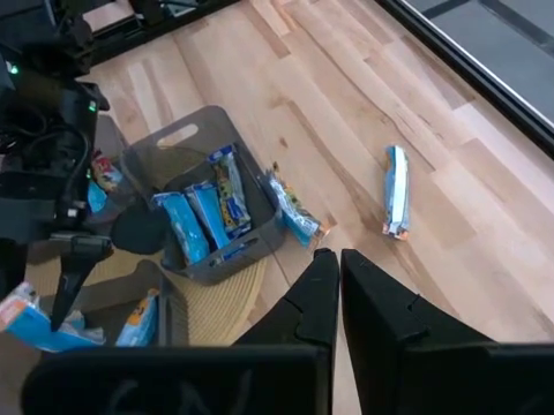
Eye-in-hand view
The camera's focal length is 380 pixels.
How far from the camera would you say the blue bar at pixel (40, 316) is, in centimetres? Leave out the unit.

34

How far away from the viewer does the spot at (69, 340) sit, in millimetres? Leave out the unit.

376

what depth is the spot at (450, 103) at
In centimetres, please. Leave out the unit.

51

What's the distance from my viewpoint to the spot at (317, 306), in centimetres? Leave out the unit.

7

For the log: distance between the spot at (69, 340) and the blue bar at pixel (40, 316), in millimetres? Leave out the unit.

50

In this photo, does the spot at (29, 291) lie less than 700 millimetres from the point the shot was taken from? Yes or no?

Yes.

